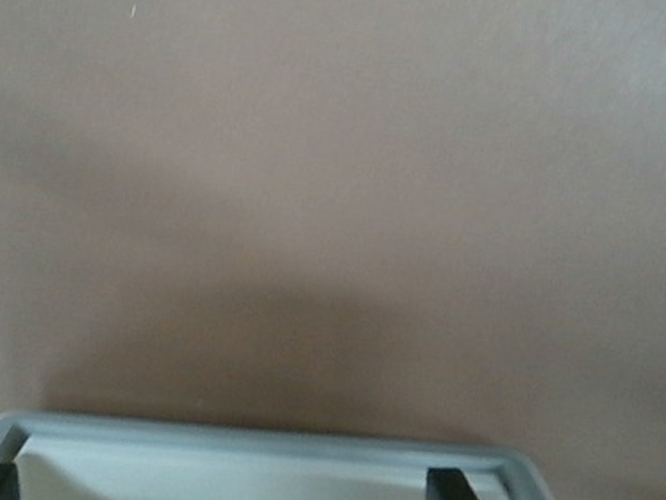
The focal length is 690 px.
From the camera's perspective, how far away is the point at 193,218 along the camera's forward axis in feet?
1.097

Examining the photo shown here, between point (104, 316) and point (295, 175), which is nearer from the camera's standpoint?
point (295, 175)

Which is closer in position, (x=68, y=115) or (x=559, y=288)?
(x=68, y=115)

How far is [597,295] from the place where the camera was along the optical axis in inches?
13.94

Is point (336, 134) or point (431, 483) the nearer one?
point (431, 483)

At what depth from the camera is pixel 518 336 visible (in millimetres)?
361

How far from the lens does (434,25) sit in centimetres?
30.8

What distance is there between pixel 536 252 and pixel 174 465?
0.697 ft

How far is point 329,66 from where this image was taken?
31.2 cm

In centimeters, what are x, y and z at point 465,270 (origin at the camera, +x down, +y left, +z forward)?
(1.0, -6.4, 34.8)

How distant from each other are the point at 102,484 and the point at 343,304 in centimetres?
15.8

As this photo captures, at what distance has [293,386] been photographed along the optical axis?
368mm

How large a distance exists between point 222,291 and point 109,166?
0.083 m

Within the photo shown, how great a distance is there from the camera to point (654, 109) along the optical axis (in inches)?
12.75

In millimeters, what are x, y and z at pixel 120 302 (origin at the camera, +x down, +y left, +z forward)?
(27, 110, 348)

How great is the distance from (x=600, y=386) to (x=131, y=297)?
0.247m

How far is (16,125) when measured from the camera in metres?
0.316

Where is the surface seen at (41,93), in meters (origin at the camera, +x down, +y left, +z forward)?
(-0.073, 0.136, 0.311)

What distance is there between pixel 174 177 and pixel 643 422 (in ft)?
0.900

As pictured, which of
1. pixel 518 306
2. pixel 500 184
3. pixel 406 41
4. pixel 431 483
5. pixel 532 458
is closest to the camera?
pixel 431 483

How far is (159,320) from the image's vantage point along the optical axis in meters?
0.352

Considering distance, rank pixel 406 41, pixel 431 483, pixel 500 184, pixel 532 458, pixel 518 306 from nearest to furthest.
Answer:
pixel 431 483, pixel 406 41, pixel 500 184, pixel 518 306, pixel 532 458

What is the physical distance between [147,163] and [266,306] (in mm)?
93
